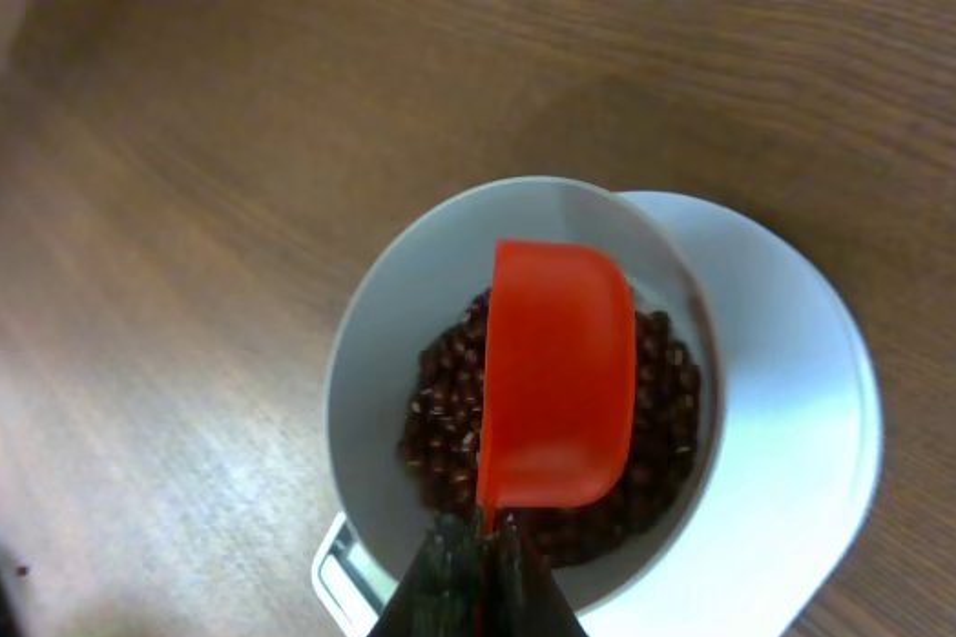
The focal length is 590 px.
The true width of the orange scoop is three centimetres.
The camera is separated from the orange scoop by eleven centimetres.
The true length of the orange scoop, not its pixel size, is five centimetres.
